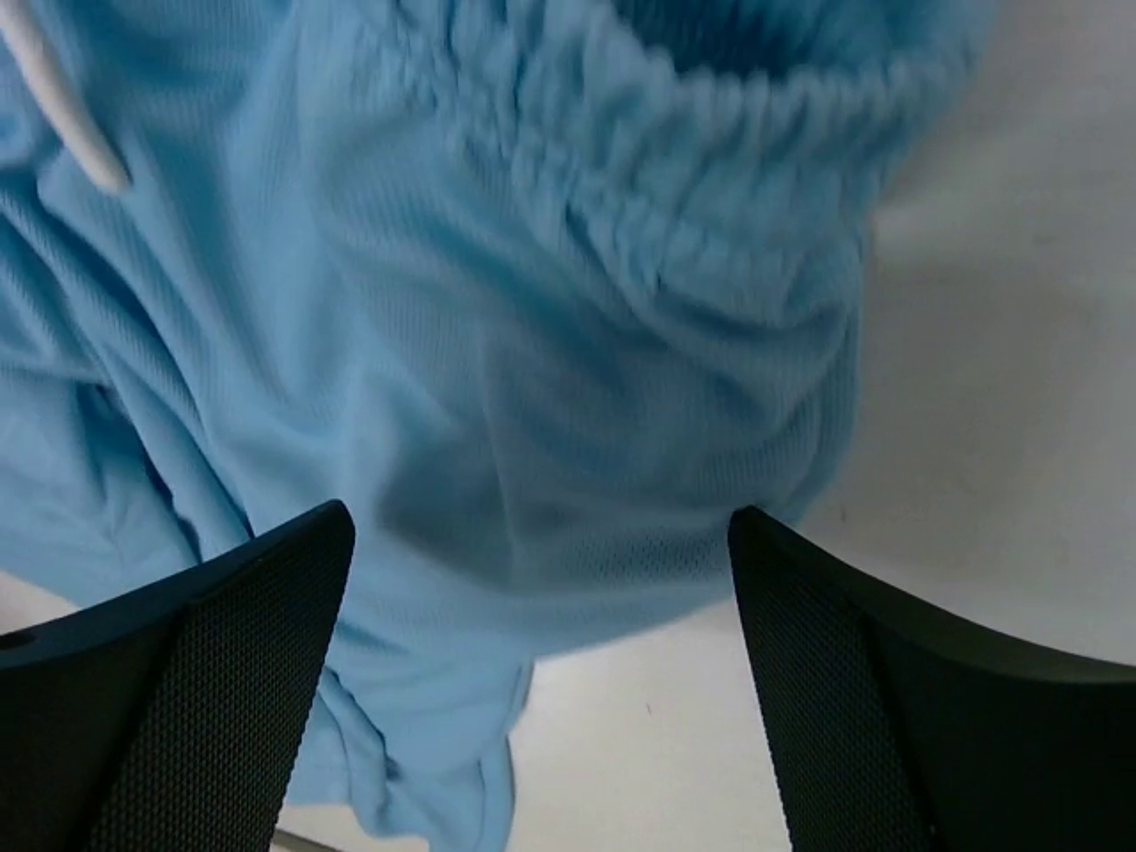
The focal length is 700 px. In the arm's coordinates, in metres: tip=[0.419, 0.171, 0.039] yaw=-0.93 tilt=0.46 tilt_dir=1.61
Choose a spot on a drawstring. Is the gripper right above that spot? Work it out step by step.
Drawstring: pixel (29, 45)
Spot straight below the gripper: (540, 511)
Offset right in the picture ≈ -0.092 m
Offset up in the picture ≈ 0.085 m
Picture right, in the arm's axes = (cos(yaw), sin(yaw)) = (cos(-0.93), sin(-0.93)) = (0.598, -0.802)
Picture up, in the arm's axes = (-sin(yaw), cos(yaw)) = (0.802, 0.598)
Move = offset right × picture right + offset up × picture up = -0.092 × (0.598, -0.802) + 0.085 × (0.802, 0.598) = (0.013, 0.125) m
Goal = tip + move = (0.419, 0.171) + (0.013, 0.125) = (0.432, 0.296) m
Length of the move = √(0.013² + 0.125²) = 0.126 m
Lined up (within 0.02 m)? 0.126 ≥ 0.02, so no
